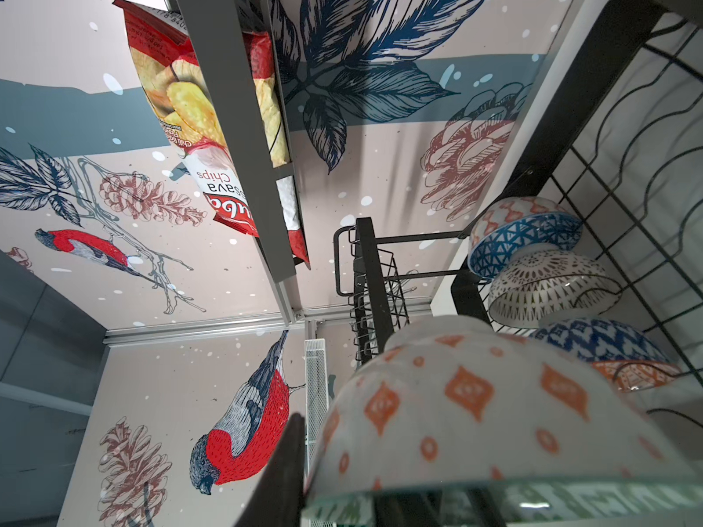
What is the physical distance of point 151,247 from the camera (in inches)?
23.74

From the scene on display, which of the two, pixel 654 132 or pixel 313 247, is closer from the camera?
pixel 654 132

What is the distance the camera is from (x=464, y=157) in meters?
0.521

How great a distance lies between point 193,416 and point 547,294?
2.685ft

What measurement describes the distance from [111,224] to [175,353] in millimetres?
421

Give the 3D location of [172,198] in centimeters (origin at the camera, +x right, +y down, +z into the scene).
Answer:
(-32.4, -11.0, 51.7)

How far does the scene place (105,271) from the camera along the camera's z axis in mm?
640

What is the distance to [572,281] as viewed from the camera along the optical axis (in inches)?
13.08

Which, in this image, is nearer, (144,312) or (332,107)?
(332,107)

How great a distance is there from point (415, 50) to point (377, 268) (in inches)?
10.88

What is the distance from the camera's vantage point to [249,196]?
0.308m

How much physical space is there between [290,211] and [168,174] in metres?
0.278

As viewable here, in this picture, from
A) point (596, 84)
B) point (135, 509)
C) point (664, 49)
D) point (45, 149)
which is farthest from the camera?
point (135, 509)

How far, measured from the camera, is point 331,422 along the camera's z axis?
3.28 inches

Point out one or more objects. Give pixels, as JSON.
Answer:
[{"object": "black wire dish rack", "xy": [602, 91]}, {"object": "grey-green patterned bowl", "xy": [487, 401]}]

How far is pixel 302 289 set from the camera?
799 millimetres

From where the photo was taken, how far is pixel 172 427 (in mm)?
733

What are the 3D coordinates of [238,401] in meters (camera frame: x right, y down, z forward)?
(-0.299, 0.340, 0.772)
